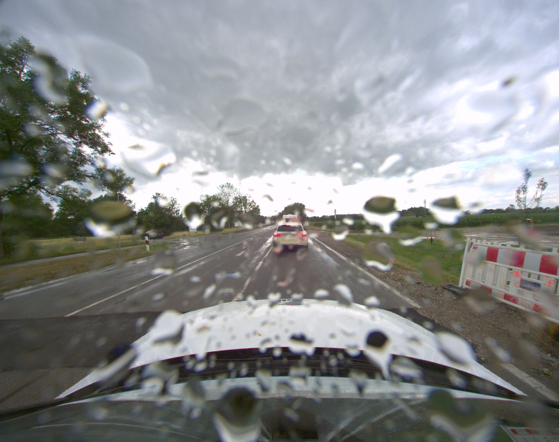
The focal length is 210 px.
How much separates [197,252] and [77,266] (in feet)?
16.3

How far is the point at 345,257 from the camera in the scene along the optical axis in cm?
869

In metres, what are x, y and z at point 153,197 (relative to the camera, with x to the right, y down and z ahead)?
(-32.09, -5.52, 51.79)

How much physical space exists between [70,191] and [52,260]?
904 cm

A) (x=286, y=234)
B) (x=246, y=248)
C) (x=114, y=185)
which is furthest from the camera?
(x=114, y=185)

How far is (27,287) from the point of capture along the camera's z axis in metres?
5.98

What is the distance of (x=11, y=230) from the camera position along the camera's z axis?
50289mm

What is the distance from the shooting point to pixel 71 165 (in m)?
14.5

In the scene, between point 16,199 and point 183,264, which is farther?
point 16,199

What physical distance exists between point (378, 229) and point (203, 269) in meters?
31.6

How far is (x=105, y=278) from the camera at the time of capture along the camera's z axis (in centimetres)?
621

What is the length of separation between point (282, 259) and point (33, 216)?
7094cm

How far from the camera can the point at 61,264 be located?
9.92 m

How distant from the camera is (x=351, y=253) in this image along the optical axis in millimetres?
10233

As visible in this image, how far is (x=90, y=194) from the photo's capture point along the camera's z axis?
1892 centimetres

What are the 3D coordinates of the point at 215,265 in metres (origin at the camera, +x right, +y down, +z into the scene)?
(-2.41, 1.61, 7.45)

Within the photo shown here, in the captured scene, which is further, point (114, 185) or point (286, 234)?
point (114, 185)

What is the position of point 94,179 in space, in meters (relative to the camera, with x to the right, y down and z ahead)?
(-16.33, -3.42, 18.08)

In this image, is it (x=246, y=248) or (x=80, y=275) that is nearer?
(x=80, y=275)

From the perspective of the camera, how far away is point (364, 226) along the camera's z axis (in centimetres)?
3386

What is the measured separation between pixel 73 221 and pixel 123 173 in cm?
5010

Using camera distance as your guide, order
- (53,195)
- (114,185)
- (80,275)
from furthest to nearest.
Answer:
(53,195)
(114,185)
(80,275)

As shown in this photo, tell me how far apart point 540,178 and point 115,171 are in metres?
26.5
